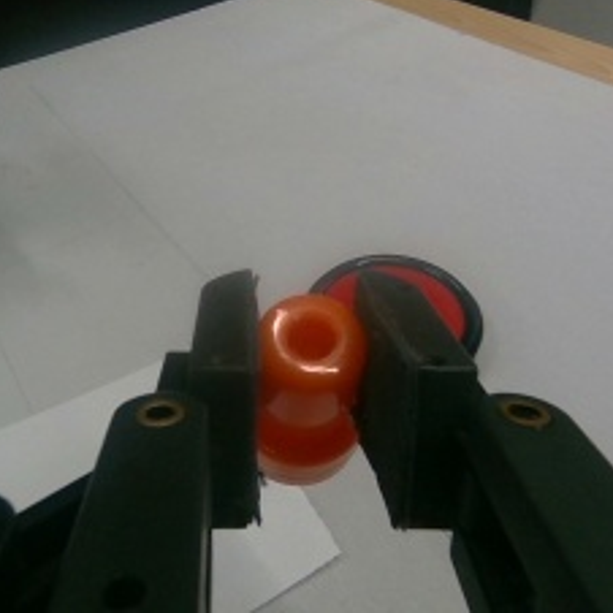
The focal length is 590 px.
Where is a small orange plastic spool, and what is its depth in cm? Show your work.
Location: (313, 340)
Edge pixels: (309, 484), (314, 297)
Span in pixels = sqrt((314 - 309)^2 + (484 - 297)^2) = 187 px
Actual span ≈ 3.0 cm
Distance from the camera = focal length * actual span / span in pixels = 590 * 3.0 / 187 = 9.5 cm
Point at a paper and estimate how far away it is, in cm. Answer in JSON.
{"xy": [25, 459], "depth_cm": 21.0}
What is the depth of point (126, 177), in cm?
34.0
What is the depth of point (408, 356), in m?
0.075
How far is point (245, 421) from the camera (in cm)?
7.4
